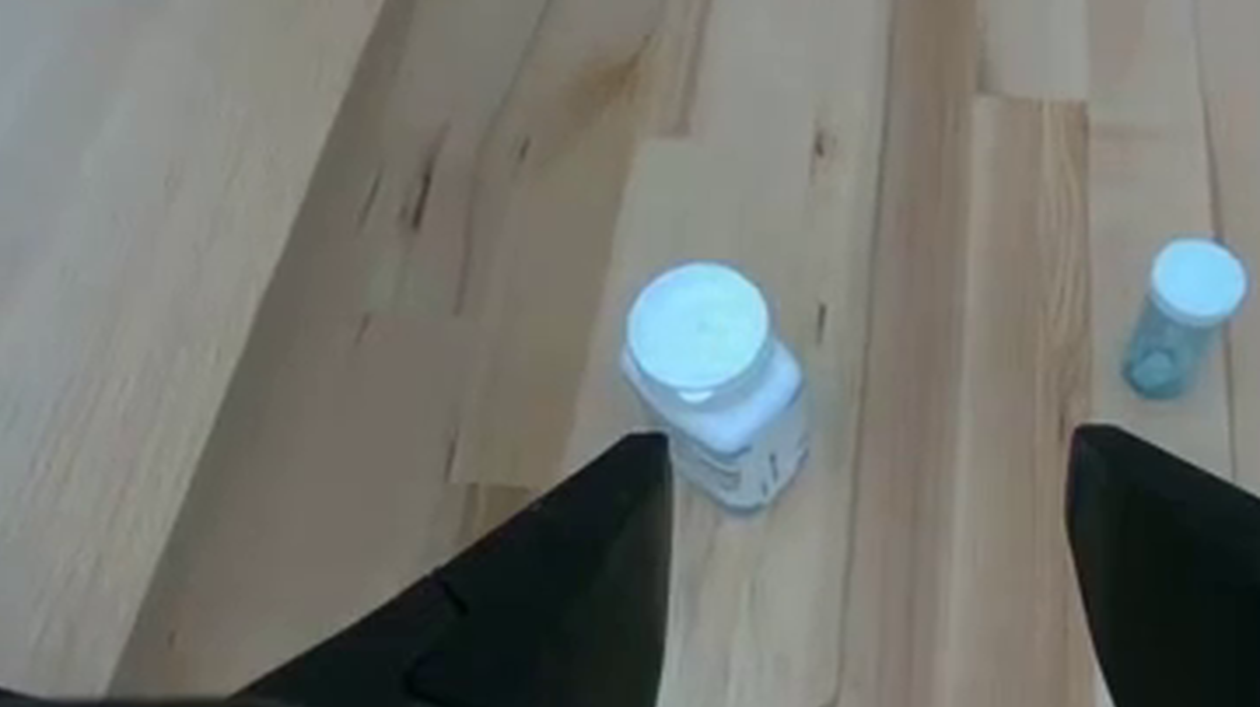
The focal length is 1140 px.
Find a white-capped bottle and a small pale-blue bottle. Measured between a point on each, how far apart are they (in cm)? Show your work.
White-capped bottle: pixel (708, 365), depth ~ 30.3 cm
Small pale-blue bottle: pixel (1198, 285), depth ~ 32.7 cm
Gap in the image plane ~ 14.2 cm
Depth gap = 32.7 - 30.3 = 2.4 cm
Distance = sqrt(gap in the image plane**2 + depth gap**2) = sqrt(14.2**2 + 2.4**2) = 14.4 cm
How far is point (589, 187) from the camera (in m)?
0.439
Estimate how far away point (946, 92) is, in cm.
45.0
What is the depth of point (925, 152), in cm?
43.6
